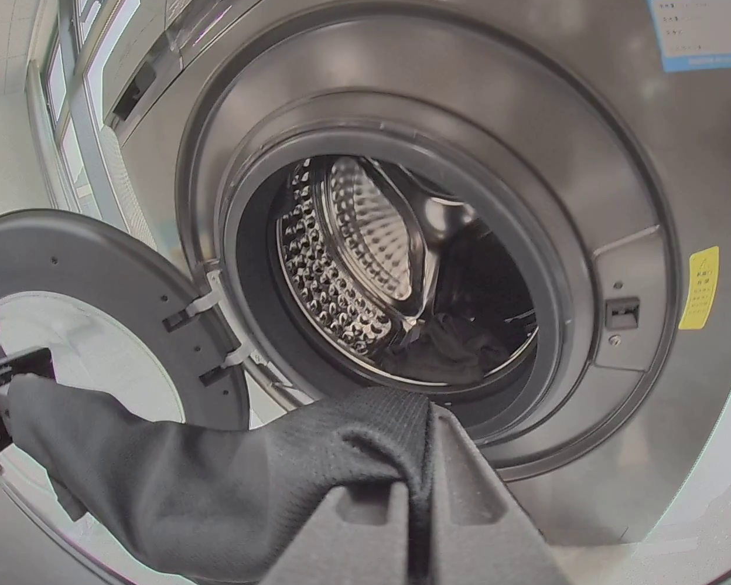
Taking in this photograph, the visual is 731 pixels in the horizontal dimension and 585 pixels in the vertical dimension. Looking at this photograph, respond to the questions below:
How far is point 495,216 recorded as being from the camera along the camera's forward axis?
15.4 cm

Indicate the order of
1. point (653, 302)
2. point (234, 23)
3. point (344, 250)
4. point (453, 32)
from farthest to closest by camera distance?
point (344, 250) > point (234, 23) > point (653, 302) > point (453, 32)

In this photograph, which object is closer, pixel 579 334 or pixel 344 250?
pixel 579 334

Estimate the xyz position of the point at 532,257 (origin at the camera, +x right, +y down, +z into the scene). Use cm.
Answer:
(9.4, -1.8, 15.5)

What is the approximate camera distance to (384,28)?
0.125 metres

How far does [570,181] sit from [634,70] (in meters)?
0.065

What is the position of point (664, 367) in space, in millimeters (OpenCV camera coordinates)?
(192, 58, 142)

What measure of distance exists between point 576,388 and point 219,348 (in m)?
0.358

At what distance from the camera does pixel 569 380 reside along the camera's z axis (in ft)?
0.623

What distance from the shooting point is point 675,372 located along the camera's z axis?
0.139 meters

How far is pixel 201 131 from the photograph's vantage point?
0.229 meters

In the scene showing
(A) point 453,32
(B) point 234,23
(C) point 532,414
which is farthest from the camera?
(C) point 532,414

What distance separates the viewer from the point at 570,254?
14.7 cm

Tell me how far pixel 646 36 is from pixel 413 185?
39.1 cm

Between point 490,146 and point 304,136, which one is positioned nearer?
point 490,146

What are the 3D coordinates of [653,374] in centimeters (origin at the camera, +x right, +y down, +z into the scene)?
(19.0, 6.4, 15.0)

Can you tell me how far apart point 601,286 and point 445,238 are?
338mm

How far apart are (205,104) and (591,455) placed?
1.471 ft

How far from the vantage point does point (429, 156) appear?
0.153 meters

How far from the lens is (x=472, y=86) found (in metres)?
0.125

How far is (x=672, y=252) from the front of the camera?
111 millimetres
